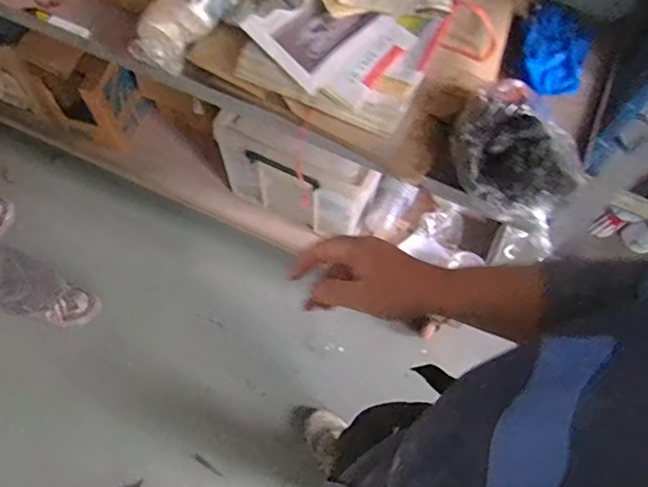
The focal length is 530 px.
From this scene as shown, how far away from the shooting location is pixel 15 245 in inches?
55.04

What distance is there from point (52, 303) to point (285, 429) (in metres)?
0.673

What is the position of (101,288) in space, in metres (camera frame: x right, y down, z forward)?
(-0.589, 0.118, 1.392)

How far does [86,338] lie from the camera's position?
135.9 cm

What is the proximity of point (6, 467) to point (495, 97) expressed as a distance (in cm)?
133.1

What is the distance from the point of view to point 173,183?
141.6cm

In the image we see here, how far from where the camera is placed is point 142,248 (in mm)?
1428

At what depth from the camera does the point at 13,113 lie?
1403mm

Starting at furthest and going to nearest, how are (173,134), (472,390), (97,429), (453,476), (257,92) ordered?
(173,134) → (97,429) → (257,92) → (472,390) → (453,476)

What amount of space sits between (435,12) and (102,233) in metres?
1.068

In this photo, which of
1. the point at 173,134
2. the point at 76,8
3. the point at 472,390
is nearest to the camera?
the point at 472,390

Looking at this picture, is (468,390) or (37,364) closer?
(468,390)

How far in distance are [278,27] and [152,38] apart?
0.212m

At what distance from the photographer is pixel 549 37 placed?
934 mm

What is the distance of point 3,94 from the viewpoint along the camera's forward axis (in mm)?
1308

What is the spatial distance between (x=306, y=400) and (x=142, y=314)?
0.488 meters

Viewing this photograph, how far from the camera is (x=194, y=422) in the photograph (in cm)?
130.9

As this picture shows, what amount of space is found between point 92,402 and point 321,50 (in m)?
1.016

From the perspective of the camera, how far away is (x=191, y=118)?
141.9 centimetres

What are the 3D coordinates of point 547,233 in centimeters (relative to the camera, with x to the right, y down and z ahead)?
(32.5, -1.4, 76.4)

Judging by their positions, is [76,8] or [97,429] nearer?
[76,8]

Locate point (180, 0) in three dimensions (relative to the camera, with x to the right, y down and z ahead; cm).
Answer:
(-22.1, -37.3, 81.0)

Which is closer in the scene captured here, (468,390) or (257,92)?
(468,390)
